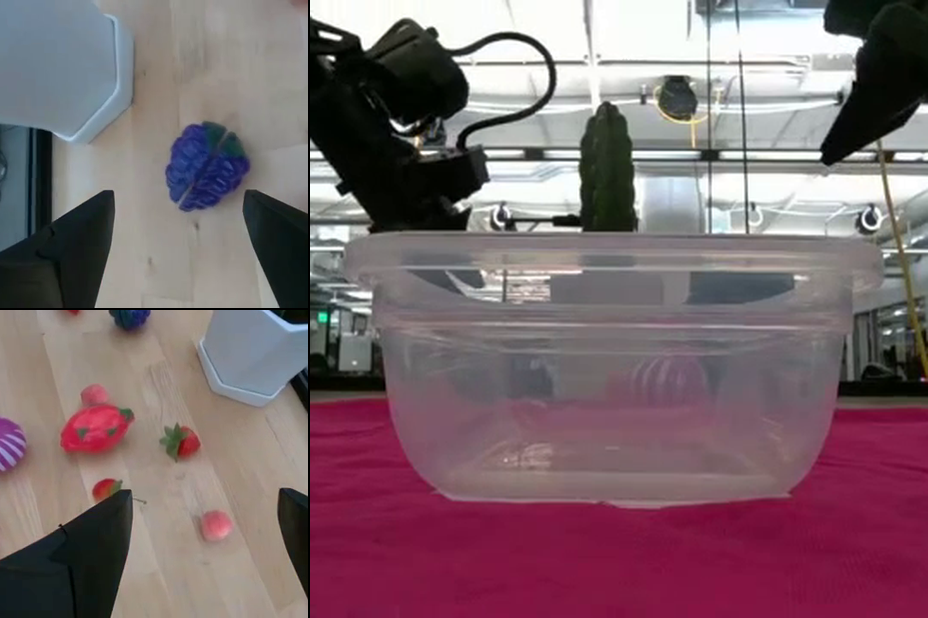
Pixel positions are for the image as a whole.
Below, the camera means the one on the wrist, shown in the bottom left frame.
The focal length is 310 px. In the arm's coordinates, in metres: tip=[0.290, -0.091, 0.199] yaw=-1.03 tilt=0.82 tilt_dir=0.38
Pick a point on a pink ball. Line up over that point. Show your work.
Pink ball: at (218, 525)
Going straight down, the gripper lands at: (147, 561)
Gap right in the picture ≈ 0.066 m
Gap up in the picture ≈ 0.034 m
Picture right, in the arm's axes = (cos(yaw), sin(yaw)) = (cos(-1.03), sin(-1.03)) = (0.515, -0.857)
Picture up, in the arm's axes = (-sin(yaw), cos(yaw)) = (0.857, 0.515)
Move = gap right × picture right + gap up × picture up = 0.066 × (0.515, -0.857) + 0.034 × (0.857, 0.515) = (0.063, -0.039) m
New position = tip + move = (0.290, -0.091) + (0.063, -0.039) = (0.353, -0.130) m
Length of the move = √(0.063² + (-0.039)²) = 0.074 m
Lined up to begin with (within 0.02 m)? 0.074 ≥ 0.02, so no
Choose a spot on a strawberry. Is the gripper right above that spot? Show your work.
Strawberry: at (182, 441)
Going straight down, the gripper lands at: (147, 561)
Gap right in the picture ≈ 0.029 m
Gap up in the picture ≈ 0.119 m
Picture right, in the arm's axes = (cos(yaw), sin(yaw)) = (cos(-1.03), sin(-1.03)) = (0.515, -0.857)
Picture up, in the arm's axes = (-sin(yaw), cos(yaw)) = (0.857, 0.515)
Move = gap right × picture right + gap up × picture up = 0.029 × (0.515, -0.857) + 0.119 × (0.857, 0.515) = (0.117, 0.036) m
New position = tip + move = (0.290, -0.091) + (0.117, 0.036) = (0.407, -0.055) m
Length of the move = √(0.117² + 0.036²) = 0.122 m
Lined up (within 0.02 m)? 0.122 ≥ 0.02, so no
